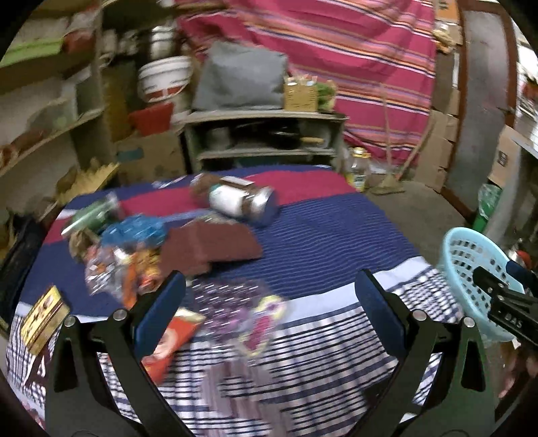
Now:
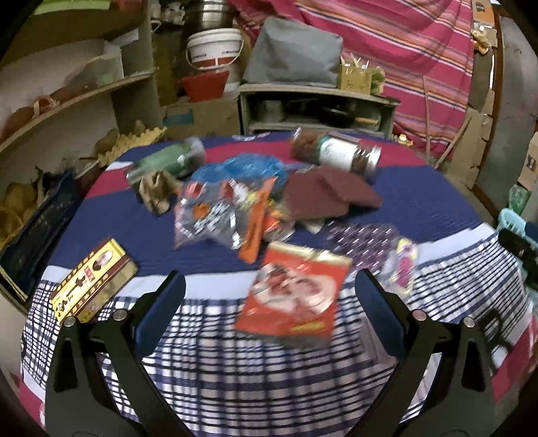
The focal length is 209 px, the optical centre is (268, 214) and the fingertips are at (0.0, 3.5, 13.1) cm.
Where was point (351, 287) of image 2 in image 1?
[203, 341]
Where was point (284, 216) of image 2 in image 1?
[155, 275]
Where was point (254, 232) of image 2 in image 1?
[131, 287]
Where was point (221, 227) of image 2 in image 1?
[111, 283]
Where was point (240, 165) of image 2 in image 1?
[125, 228]
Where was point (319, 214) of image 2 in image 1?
[184, 271]
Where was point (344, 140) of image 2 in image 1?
[232, 185]
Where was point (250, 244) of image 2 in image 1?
[130, 297]
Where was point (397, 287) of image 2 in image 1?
[243, 348]
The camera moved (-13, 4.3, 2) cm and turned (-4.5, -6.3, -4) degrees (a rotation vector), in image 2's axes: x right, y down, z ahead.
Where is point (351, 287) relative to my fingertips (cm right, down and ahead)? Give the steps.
Same point in image 1: (203, 341)
Lens distortion: too large to triangulate
Depth: about 16.9 cm
Right of the camera: about 7.4 cm
Down from the camera: about 6.6 cm
From the fingertips = (right, down, depth) - fingertips = (7.4, 6.6, 16.9) - (0.0, 3.5, 13.1) = (7.4, 3.1, 3.8) cm
Between the fingers? no
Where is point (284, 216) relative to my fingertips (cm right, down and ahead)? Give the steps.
Same point in image 1: (155, 275)
Lens distortion: too large to triangulate
Depth: about 21.2 cm
Right of the camera = (x - centre x) * depth / focal length = (284 - 268) * 21.2 / 209 = 1.6 cm
Down from the camera = (y - centre y) * depth / focal length = (216 - 214) * 21.2 / 209 = 0.2 cm
From the fingertips = (right, down, depth) - fingertips = (1.6, 0.2, 21.2) - (0.0, 3.5, 13.1) = (1.6, -3.3, 8.1) cm
Between the fingers? no
